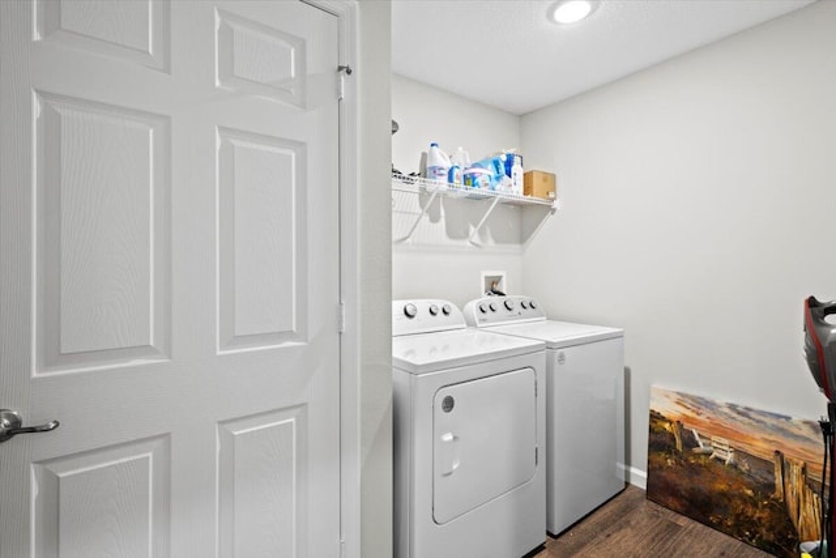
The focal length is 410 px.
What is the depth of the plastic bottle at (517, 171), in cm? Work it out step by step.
Edge pixels: (517, 153), (517, 195)
Real span ~ 27.7 cm
Span in the image = 195 - 153 = 42 px
Depth = focal length * real span / span in the image = 410 * 27.7 / 42 = 270.4 cm
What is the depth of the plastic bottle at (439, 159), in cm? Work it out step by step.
Edge pixels: (437, 142), (432, 180)
Real span ~ 22.9 cm
Span in the image = sqrt((437 - 432)**2 + (180 - 142)**2) = 38 px
Depth = focal length * real span / span in the image = 410 * 22.9 / 38 = 247.1 cm
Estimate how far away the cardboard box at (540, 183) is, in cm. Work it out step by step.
Edge pixels: (523, 184), (557, 184)
Real span ~ 23.3 cm
Span in the image = 557 - 523 = 34 px
Depth = focal length * real span / span in the image = 410 * 23.3 / 34 = 281.0 cm
